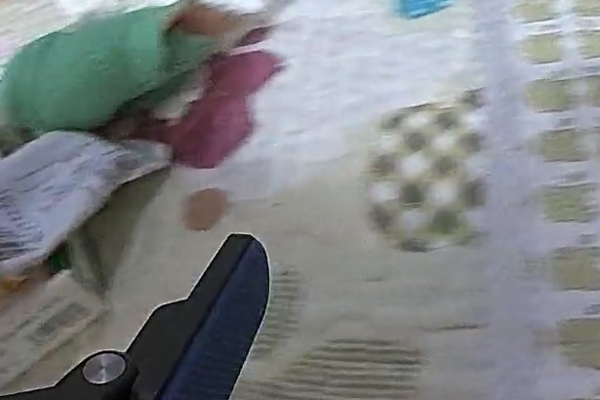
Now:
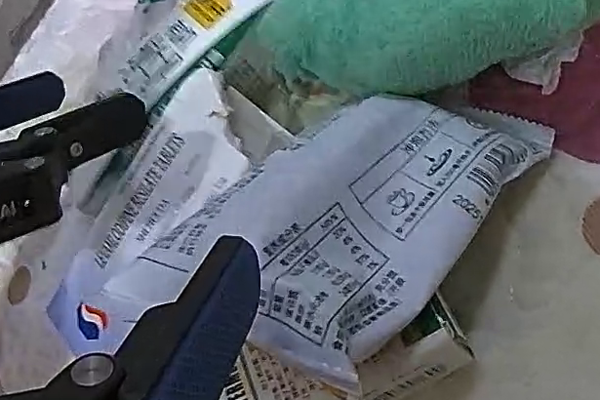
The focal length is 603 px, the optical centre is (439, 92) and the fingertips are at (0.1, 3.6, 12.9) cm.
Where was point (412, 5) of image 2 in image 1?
[66, 63]
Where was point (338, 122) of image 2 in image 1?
[22, 150]
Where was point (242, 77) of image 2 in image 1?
out of view
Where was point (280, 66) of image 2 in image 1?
[7, 119]
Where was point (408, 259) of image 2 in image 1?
[44, 225]
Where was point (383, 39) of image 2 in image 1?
[51, 89]
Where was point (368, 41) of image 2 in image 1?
[43, 92]
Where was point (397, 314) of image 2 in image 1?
[34, 258]
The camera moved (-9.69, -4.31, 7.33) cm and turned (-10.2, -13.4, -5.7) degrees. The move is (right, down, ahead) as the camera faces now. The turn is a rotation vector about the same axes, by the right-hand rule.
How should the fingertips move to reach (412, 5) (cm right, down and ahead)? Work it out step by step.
Same point in image 1: (66, 63)
Lens distortion: too large to triangulate
Depth ~ 18.9 cm
Right of the camera = (x - centre x) * depth / focal length = (412 - 439) * 18.9 / 603 = -0.8 cm
Down from the camera = (y - centre y) * depth / focal length = (5 - 92) * 18.9 / 603 = -2.7 cm
From the fingertips = (right, down, depth) - fingertips = (-0.8, -2.7, 18.9) - (0.1, 3.6, 12.9) = (-0.9, -6.3, 6.0) cm
Would closing now pinch that exact spot? no
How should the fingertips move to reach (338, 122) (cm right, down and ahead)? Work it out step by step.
Same point in image 1: (22, 150)
Lens distortion: too large to triangulate
Depth ~ 18.9 cm
Right of the camera = (x - centre x) * depth / focal length = (338 - 439) * 18.9 / 603 = -3.2 cm
Down from the camera = (y - centre y) * depth / focal length = (122 - 92) * 18.9 / 603 = 0.9 cm
From the fingertips = (right, down, depth) - fingertips = (-3.2, 0.9, 18.9) - (0.1, 3.6, 12.9) = (-3.3, -2.7, 6.0) cm
Would closing now pinch that exact spot? no
